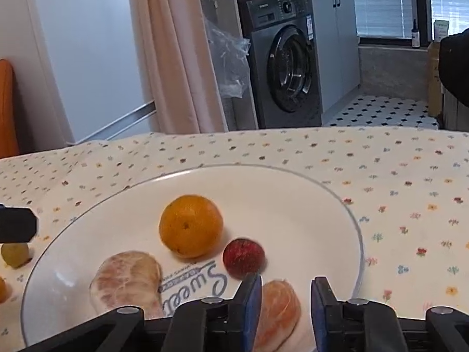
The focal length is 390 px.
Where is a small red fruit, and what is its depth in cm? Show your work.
Location: (243, 257)
Opposite edges: (224, 264), (262, 249)
Size in pixels = sqrt((262 - 224)**2 + (264 - 249)**2) = 41 px
True size ~ 2.6 cm
Distance from the camera = focal length * true size / size in pixels = 390 * 2.6 / 41 = 24.7 cm
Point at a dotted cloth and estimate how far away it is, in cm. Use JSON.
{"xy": [445, 238], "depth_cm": 24.7}
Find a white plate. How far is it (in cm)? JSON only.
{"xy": [306, 231], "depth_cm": 24.2}
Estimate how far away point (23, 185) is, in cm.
41.5
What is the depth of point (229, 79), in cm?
144.8
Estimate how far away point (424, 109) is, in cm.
234.8
